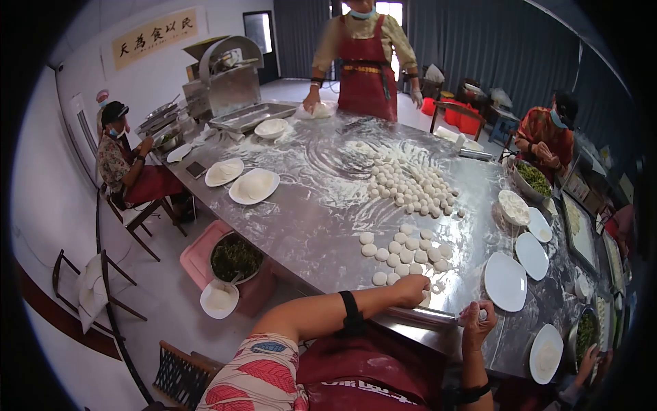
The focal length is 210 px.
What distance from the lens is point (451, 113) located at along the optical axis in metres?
2.19

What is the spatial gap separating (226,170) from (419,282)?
2.517ft

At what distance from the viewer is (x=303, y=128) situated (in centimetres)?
103.0

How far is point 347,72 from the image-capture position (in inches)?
37.33

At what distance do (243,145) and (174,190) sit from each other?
2.230 feet

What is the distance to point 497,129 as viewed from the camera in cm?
204.7

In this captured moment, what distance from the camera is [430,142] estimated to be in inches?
35.95

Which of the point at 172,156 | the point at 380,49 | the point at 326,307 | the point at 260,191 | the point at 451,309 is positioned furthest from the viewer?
the point at 172,156

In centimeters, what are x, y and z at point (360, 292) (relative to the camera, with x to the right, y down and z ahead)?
(5.1, 14.7, 36.0)

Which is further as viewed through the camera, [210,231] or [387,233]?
[210,231]

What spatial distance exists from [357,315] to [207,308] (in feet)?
2.23

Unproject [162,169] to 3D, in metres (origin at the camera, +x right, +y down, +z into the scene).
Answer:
(-1.064, -0.268, 0.980)

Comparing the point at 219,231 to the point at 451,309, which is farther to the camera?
the point at 219,231

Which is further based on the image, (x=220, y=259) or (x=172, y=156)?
(x=172, y=156)

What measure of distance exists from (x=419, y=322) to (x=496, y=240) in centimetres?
40.2

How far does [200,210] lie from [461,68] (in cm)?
379.3

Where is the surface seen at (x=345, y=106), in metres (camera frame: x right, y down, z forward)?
(0.079, -0.613, 1.108)

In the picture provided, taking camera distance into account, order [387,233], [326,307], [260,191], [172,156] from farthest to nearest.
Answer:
1. [172,156]
2. [260,191]
3. [387,233]
4. [326,307]

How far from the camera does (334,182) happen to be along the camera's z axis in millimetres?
726

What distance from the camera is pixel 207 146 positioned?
96.7 cm

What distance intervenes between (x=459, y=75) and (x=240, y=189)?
3.38 metres

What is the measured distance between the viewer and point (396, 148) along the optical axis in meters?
0.87

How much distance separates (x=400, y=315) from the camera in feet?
1.29
